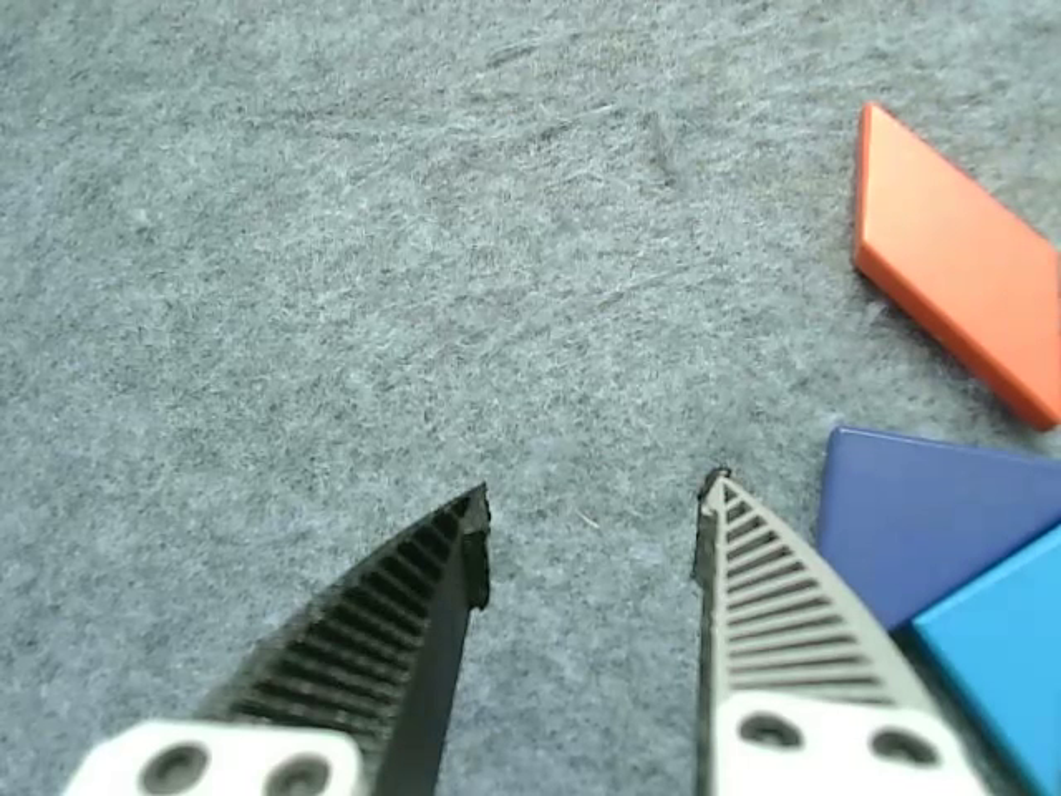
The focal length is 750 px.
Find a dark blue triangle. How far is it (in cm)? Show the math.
Pixel: (919, 514)
Edges: (924, 609), (950, 445)
Size in the image = √((950 - 924)² + (609 - 445)²) = 166 px
True size ≈ 2.9 cm
Depth = focal length × true size / size in the image = 750 × 2.9 / 166 = 13.1 cm
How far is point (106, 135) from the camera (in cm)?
21.2
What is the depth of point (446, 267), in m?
0.178
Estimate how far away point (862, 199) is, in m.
0.152
